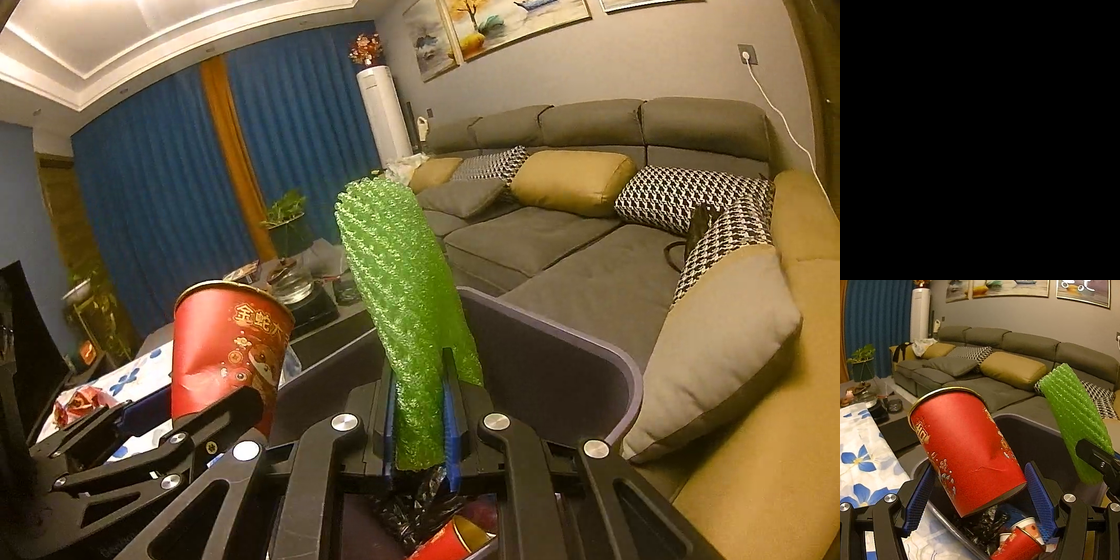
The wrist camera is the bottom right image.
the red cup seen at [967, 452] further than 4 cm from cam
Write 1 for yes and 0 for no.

1

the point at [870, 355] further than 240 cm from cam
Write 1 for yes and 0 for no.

0

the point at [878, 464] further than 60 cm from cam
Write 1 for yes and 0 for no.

0

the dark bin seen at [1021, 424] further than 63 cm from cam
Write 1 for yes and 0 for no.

0

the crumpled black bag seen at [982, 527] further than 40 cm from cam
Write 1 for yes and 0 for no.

0

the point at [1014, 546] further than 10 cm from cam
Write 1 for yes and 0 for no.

1

